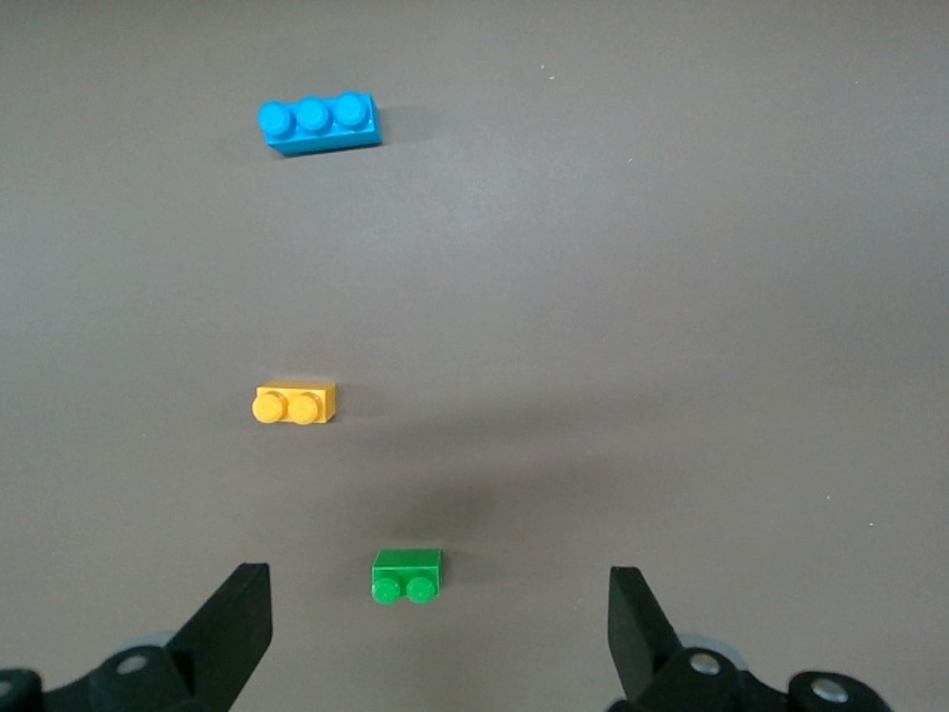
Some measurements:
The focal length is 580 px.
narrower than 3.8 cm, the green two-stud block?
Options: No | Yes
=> No
